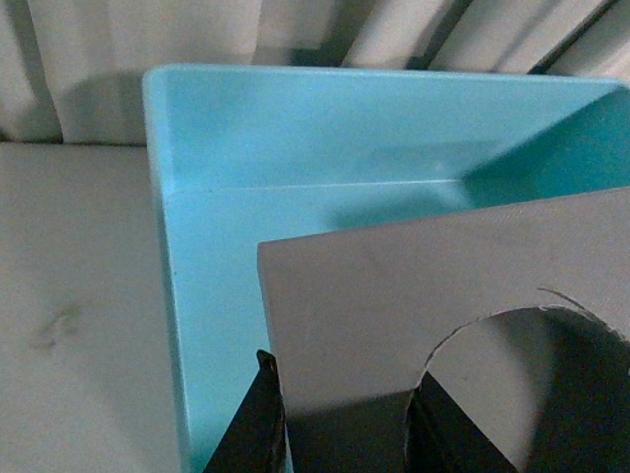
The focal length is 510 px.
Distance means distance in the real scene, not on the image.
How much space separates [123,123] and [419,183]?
0.22 meters

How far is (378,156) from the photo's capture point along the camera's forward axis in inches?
14.07

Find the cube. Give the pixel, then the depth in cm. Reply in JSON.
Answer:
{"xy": [454, 301], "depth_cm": 9.1}

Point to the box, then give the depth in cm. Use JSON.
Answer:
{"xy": [300, 134], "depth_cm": 31.7}

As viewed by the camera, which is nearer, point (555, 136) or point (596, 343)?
point (596, 343)

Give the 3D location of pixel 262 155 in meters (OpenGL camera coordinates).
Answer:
(-0.033, 0.051, -0.324)

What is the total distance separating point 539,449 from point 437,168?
30.1 centimetres

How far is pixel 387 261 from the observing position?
9.2 cm

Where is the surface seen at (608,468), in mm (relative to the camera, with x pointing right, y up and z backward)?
(59, -46, -103)

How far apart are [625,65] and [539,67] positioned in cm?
5.5

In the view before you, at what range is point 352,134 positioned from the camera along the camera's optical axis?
0.33m

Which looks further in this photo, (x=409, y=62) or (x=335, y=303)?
(x=409, y=62)

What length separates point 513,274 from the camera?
0.10m

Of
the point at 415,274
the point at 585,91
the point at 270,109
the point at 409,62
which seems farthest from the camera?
the point at 585,91

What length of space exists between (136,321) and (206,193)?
9.7 cm

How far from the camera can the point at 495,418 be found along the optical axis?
10.3 centimetres

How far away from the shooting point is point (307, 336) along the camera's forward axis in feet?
0.29

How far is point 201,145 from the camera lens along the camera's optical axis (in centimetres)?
30.2

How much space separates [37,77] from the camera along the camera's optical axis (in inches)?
10.98
